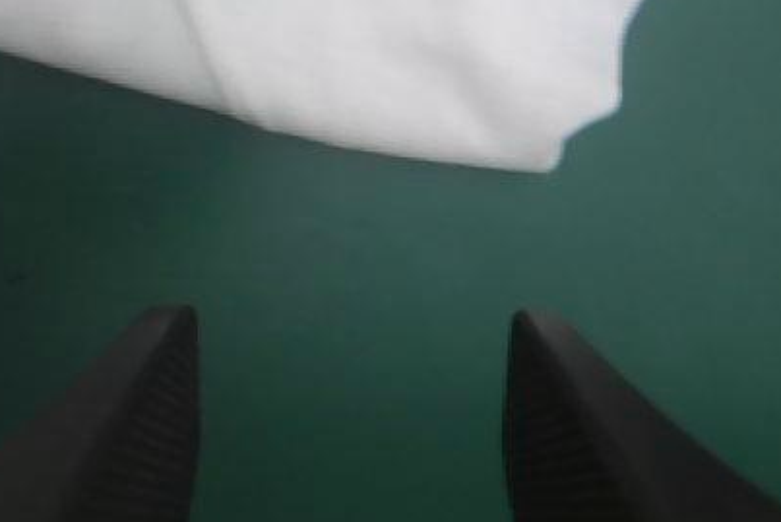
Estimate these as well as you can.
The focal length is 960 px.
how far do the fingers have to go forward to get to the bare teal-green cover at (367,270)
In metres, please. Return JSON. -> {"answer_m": 0.095}
